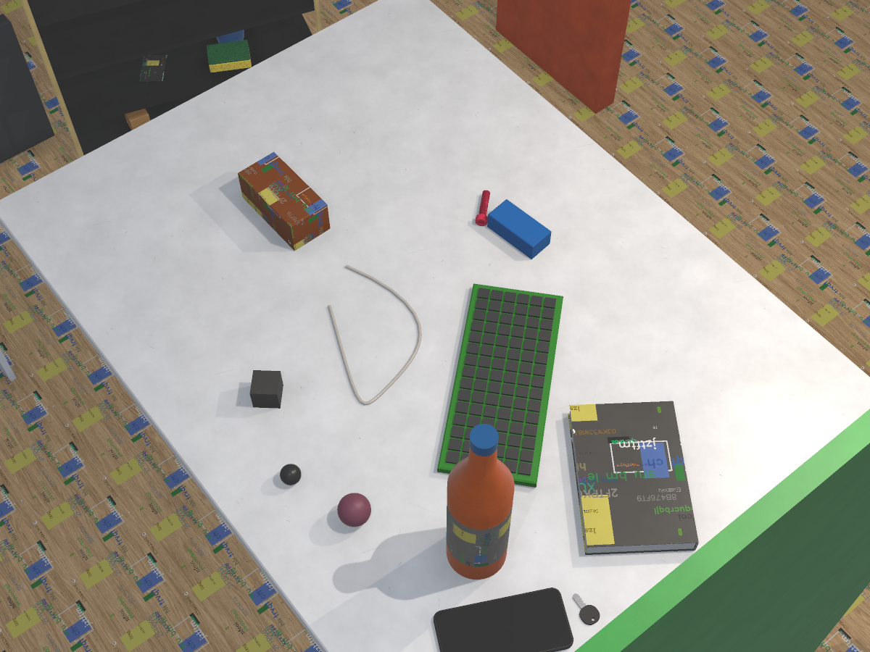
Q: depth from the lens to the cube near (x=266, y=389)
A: 1.58 m
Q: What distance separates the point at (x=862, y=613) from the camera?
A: 2.34 m
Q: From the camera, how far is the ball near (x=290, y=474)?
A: 1.52 m
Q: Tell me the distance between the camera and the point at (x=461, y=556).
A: 1.42 m
